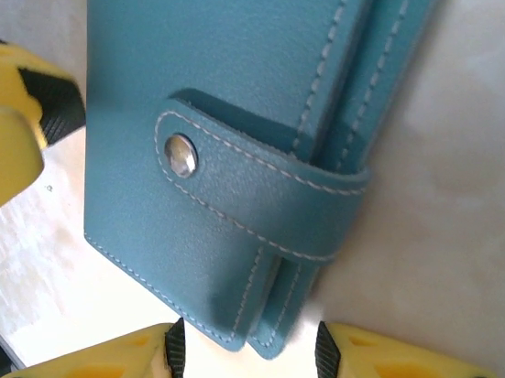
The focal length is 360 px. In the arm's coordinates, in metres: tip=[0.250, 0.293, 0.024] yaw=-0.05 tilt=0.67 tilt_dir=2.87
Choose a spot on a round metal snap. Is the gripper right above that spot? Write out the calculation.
Round metal snap: at (181, 155)
Spot straight below the gripper: (250, 340)
Error right in the picture ≈ -0.014 m
Error up in the picture ≈ 0.048 m
Picture right, in the arm's axes = (cos(yaw), sin(yaw)) = (cos(-0.05), sin(-0.05)) = (0.999, -0.050)
Picture up, in the arm's axes = (-sin(yaw), cos(yaw)) = (0.050, 0.999)
Move = error right × picture right + error up × picture up = -0.014 × (0.999, -0.050) + 0.048 × (0.050, 0.999) = (-0.012, 0.049) m
Target = tip + move = (0.250, 0.293) + (-0.012, 0.049) = (0.238, 0.342) m
Distance to move = √((-0.012)² + 0.049²) = 0.050 m
Lined up (within 0.02 m)? 0.050 ≥ 0.02, so no
